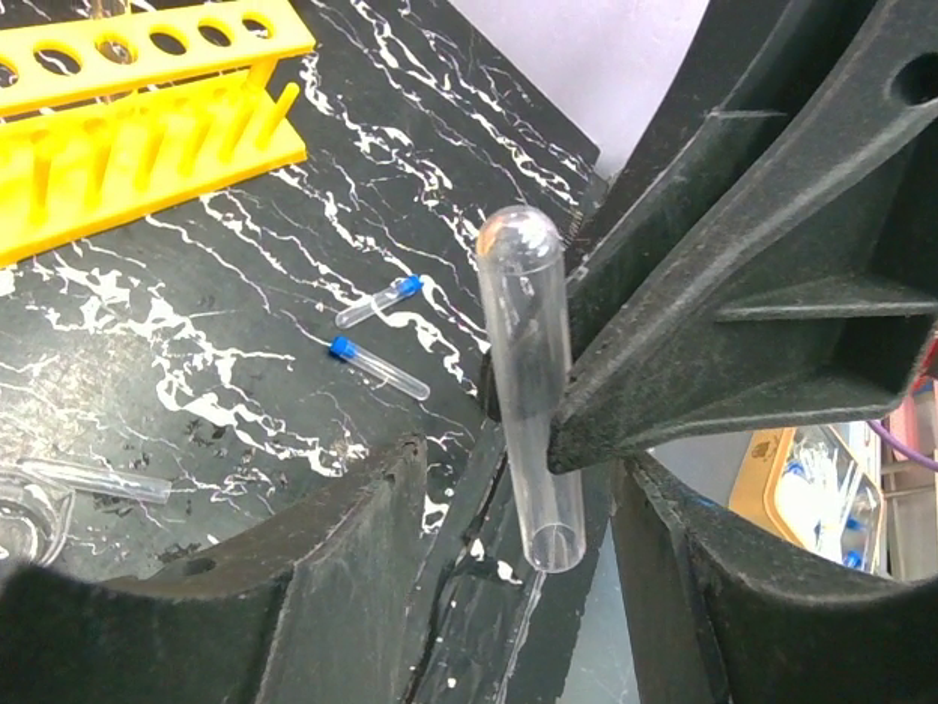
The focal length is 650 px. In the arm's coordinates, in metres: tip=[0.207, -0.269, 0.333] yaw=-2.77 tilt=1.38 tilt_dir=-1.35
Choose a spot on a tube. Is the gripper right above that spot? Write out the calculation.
Tube: pixel (529, 390)
Spot straight below the gripper: (512, 444)
Error right in the picture ≈ -0.028 m (measured parallel to the ground, though from here the point appears right of the landing spot)
Error up in the picture ≈ -0.007 m (measured parallel to the ground, though from here the point appears above the landing spot)
Picture right, in the arm's axes = (cos(yaw), sin(yaw)) = (cos(-2.77), sin(-2.77)) = (-0.932, -0.363)
Picture up, in the arm's axes = (-sin(yaw), cos(yaw)) = (0.363, -0.932)
Move = error right × picture right + error up × picture up = -0.028 × (-0.932, -0.363) + (-0.007) × (0.363, -0.932) = (0.024, 0.017) m
Target = tip + move = (0.207, -0.269) + (0.024, 0.017) = (0.231, -0.252) m
Distance to move = √(0.024² + 0.017²) = 0.029 m
Lined up (within 0.02 m)? 0.029 ≥ 0.02, so no
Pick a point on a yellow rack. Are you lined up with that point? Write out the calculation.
Yellow rack: pixel (93, 121)
Spot straight below the gripper: (512, 444)
Error right in the picture ≈ -0.118 m
Error up in the picture ≈ 0.270 m
Picture right, in the arm's axes = (cos(yaw), sin(yaw)) = (cos(-2.77), sin(-2.77)) = (-0.932, -0.363)
Picture up, in the arm's axes = (-sin(yaw), cos(yaw)) = (0.363, -0.932)
Move = error right × picture right + error up × picture up = -0.118 × (-0.932, -0.363) + 0.270 × (0.363, -0.932) = (0.208, -0.209) m
Target = tip + move = (0.207, -0.269) + (0.208, -0.209) = (0.415, -0.478) m
Distance to move = √(0.208² + (-0.209)²) = 0.295 m
Lined up (within 0.02 m)? 0.295 ≥ 0.02, so no
